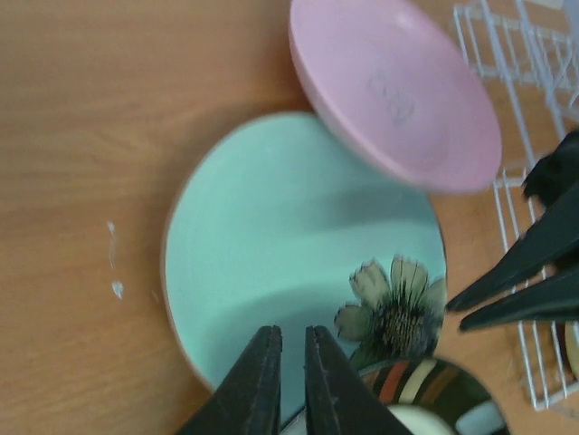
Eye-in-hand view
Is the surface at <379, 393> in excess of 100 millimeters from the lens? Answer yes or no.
Yes.

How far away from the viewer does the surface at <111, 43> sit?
Its depth is about 21.8 centimeters.

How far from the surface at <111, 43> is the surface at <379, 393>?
Roughly 25.8 centimeters.

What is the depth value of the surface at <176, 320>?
Looks like 17.8 centimeters.

